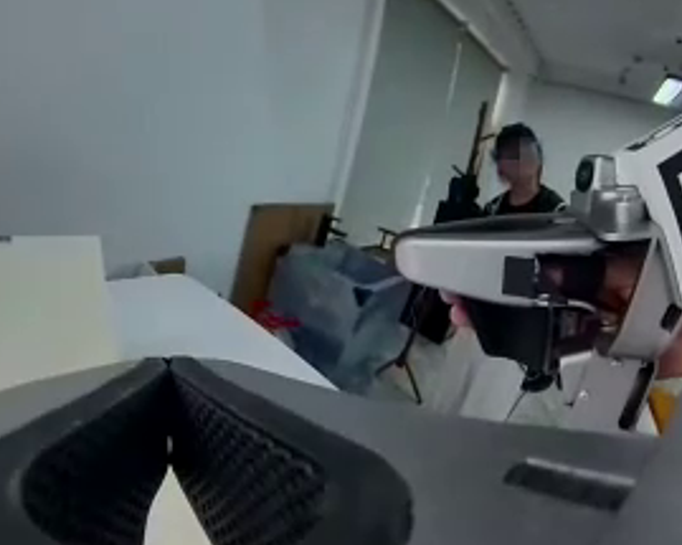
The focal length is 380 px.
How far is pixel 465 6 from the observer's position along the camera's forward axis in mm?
2925

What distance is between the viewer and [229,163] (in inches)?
58.15

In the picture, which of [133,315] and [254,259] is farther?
[254,259]

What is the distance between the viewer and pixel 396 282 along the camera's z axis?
1.914 meters

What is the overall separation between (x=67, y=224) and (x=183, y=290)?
60.3 cm

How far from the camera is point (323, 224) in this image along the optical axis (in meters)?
2.062

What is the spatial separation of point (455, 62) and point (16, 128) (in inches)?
136.20

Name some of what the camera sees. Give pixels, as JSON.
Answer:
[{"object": "person", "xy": [510, 183]}]

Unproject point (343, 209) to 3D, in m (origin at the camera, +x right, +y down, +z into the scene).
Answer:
(0.025, -0.397, 2.533)

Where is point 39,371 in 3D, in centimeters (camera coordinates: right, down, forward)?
(-36.1, 15.2, 39.3)

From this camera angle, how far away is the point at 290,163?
1.788 metres

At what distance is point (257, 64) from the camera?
4.506 feet

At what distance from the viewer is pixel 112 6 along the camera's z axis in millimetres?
809

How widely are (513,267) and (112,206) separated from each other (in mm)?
1260

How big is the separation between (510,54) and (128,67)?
4.495 m

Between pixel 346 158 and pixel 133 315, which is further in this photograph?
pixel 346 158

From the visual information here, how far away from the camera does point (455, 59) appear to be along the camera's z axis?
3.216 meters

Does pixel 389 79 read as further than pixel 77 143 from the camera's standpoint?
Yes
